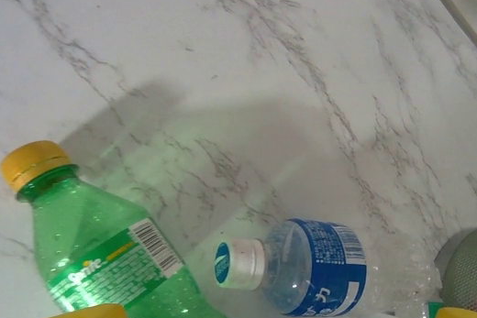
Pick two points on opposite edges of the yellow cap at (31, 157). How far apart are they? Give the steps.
True size ≈ 1.7 cm
Opposite edges: (24, 144), (40, 174)
Apparent size = √((40 − 24)² + (174 − 144)²) = 34 px
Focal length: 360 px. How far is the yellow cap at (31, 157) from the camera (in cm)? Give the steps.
Depth = focal length × true size ÷ apparent size = 360 × 1.7 ÷ 34 = 18.0 cm
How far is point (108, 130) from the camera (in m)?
0.221
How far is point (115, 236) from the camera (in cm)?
16.5
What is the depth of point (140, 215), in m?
0.182
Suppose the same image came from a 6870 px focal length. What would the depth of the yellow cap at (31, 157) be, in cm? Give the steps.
Depth = focal length × true size ÷ apparent size = 6870 × 1.7 ÷ 34 = 343.5 cm
